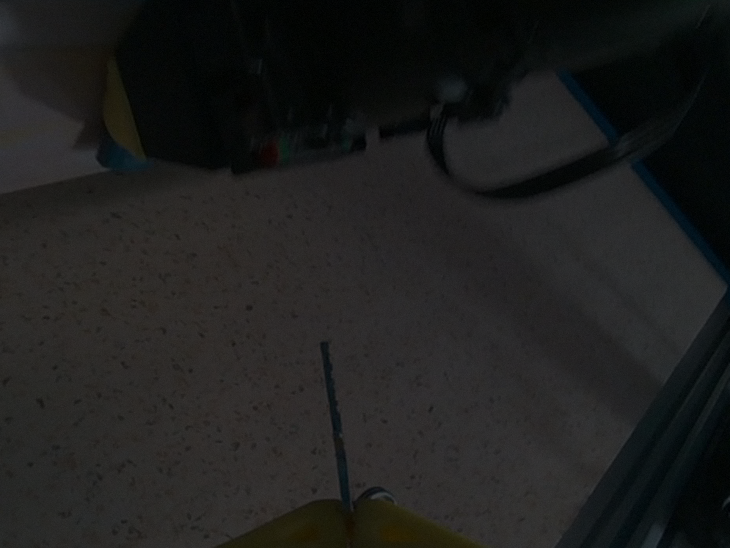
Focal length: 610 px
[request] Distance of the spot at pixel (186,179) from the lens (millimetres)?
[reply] 315
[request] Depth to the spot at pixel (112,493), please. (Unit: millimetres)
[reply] 213
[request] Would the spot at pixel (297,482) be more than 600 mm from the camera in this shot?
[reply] No.
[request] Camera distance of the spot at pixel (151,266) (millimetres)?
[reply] 275
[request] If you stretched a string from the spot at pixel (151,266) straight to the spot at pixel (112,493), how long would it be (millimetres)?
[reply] 104
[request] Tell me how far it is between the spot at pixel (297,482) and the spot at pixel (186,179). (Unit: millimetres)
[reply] 163
